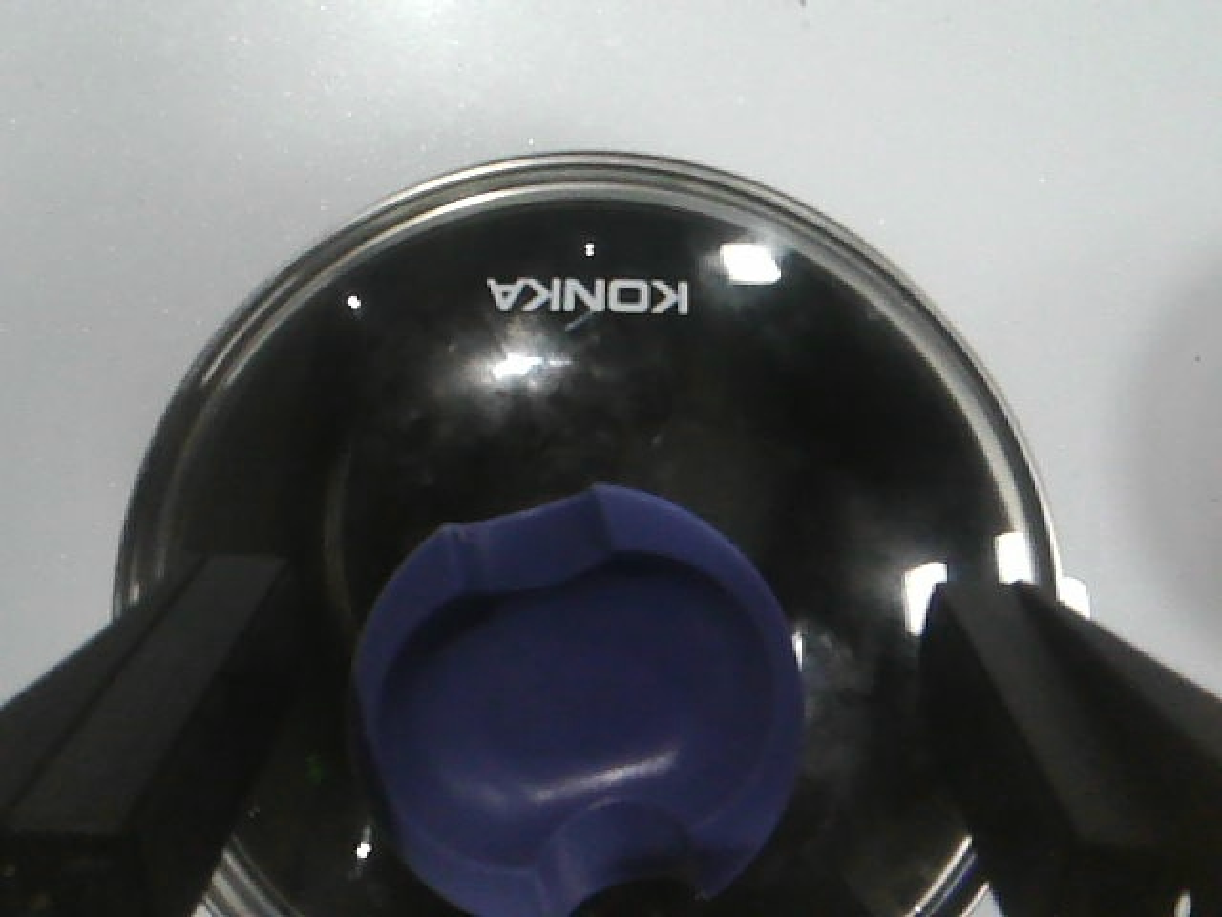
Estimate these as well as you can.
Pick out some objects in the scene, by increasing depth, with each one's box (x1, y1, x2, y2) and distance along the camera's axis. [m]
black round Konka appliance: [94, 155, 1056, 917], 0.125 m
blue plastic cap: [353, 485, 802, 917], 0.127 m

